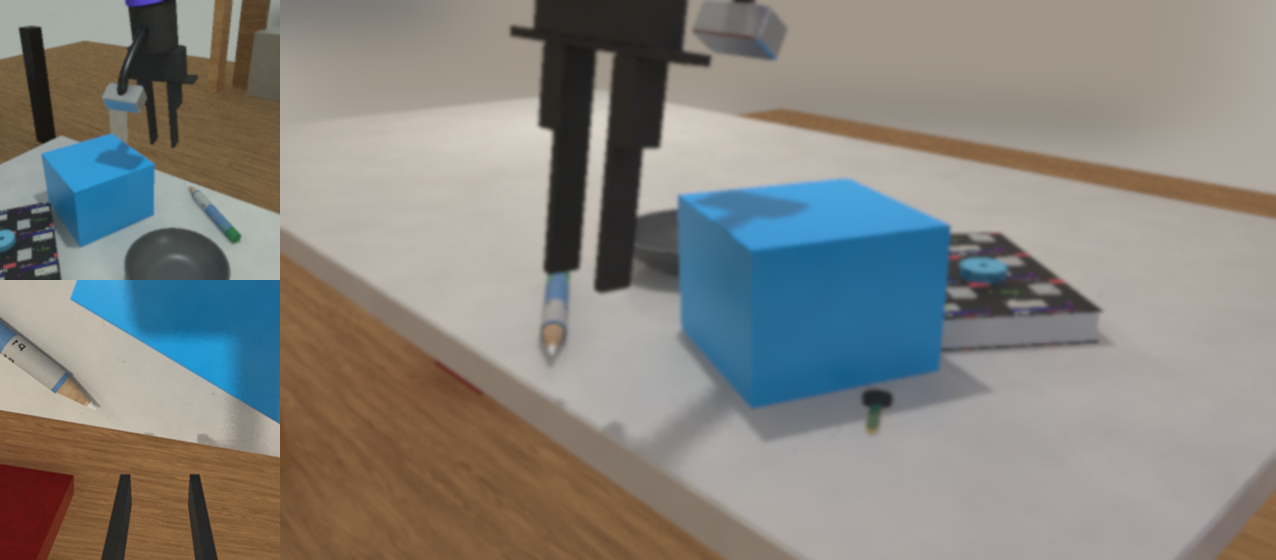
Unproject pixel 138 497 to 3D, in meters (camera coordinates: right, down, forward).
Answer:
(-0.004, 0.438, 1.549)

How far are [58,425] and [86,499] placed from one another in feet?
1.71

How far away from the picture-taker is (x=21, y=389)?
0.22 m

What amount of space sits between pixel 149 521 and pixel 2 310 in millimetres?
1627

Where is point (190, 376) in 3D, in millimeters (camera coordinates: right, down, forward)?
(37, -33, 199)

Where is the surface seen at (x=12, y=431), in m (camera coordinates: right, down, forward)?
(-0.612, 0.055, 1.382)

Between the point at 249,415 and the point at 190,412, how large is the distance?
0.156 ft

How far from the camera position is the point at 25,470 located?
58.55 inches

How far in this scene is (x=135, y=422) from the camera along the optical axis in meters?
0.23

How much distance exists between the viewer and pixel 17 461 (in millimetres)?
1492

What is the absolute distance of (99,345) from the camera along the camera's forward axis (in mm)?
195

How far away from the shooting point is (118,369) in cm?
20.3

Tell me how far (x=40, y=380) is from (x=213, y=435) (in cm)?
14.0

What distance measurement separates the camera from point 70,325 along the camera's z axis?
0.19 m

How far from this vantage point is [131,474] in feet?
4.78

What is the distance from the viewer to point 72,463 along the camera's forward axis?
1460 mm
